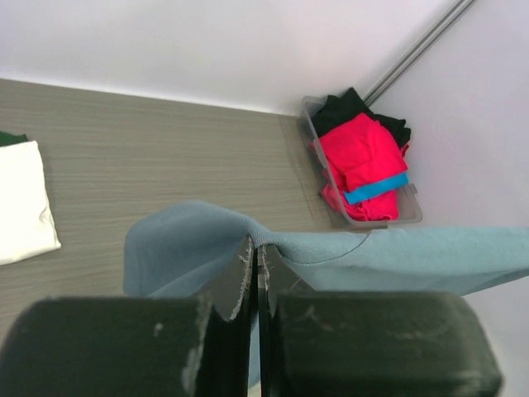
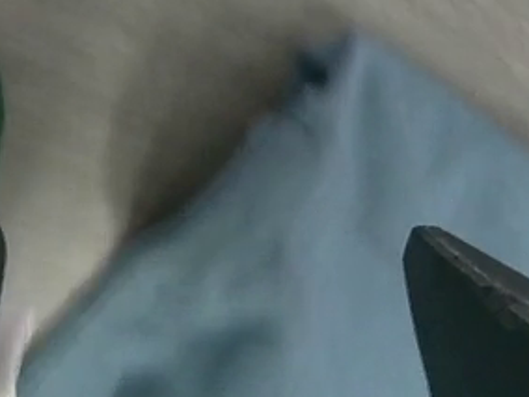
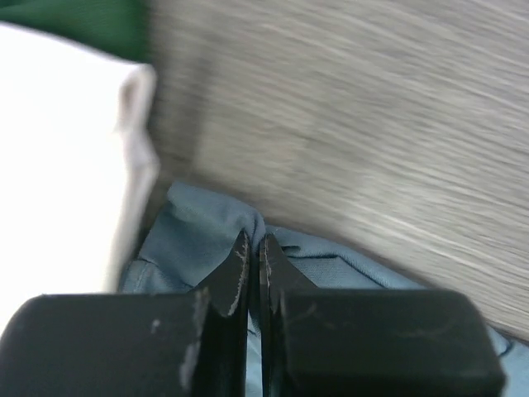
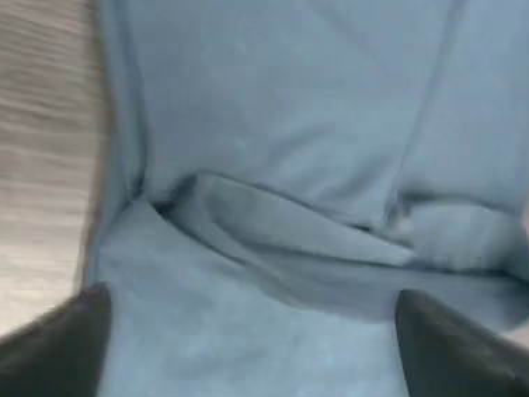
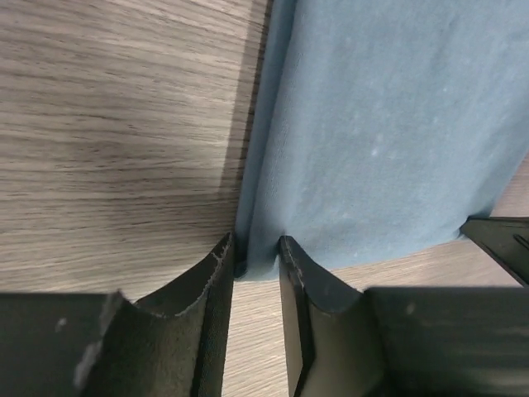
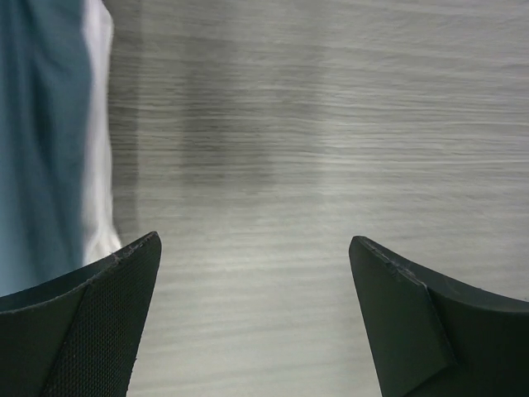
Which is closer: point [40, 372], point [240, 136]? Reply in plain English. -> Point [40, 372], by the look of it.
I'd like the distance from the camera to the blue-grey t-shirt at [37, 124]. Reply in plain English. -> 167 mm or so.
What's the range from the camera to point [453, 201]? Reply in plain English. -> Looks like 236 mm.
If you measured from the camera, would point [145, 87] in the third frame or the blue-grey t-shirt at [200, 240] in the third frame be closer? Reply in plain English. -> I'd say point [145, 87] in the third frame.
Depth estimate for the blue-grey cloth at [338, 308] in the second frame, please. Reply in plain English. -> The depth is 227 mm.
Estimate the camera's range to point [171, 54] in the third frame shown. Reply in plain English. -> That's 137 mm.
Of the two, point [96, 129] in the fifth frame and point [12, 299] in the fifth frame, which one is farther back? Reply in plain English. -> Point [96, 129] in the fifth frame is more distant.
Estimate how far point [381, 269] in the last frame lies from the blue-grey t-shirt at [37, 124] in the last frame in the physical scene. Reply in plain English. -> They're about 180 mm apart.
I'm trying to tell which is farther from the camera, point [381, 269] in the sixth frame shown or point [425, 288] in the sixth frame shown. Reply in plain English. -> Point [381, 269] in the sixth frame shown, it's more distant.
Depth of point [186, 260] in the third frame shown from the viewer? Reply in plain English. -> Estimated at 156 mm.
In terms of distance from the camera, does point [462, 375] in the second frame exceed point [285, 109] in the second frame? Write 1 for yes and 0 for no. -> 0
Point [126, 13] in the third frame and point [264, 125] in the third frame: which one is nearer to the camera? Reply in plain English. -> Point [126, 13] in the third frame, it seems.
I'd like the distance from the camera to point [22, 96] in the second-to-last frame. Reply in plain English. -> 91 mm, roughly.
